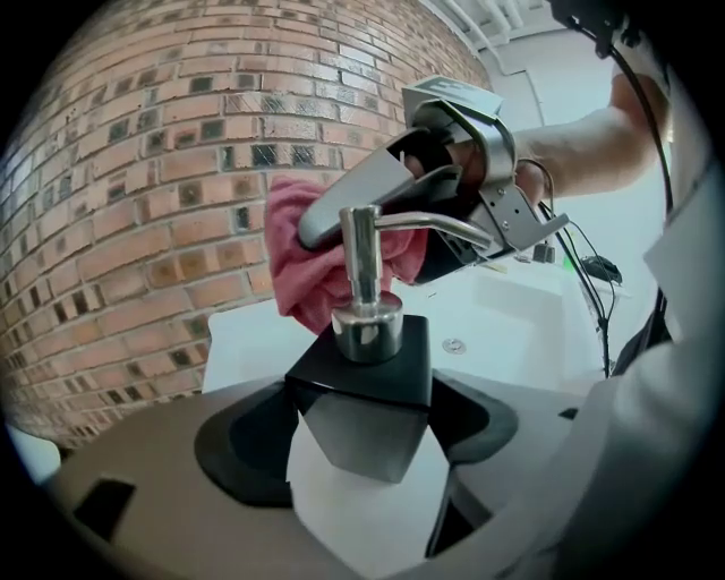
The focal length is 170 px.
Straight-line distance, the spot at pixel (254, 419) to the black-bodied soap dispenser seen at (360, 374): 5.6 centimeters.
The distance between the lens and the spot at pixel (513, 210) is 8.0 centimeters.
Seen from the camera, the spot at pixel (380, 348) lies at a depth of 8.5 centimeters.
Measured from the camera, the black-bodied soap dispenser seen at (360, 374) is 8.2 centimeters away.
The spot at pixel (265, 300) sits 34.0 centimeters from the camera.
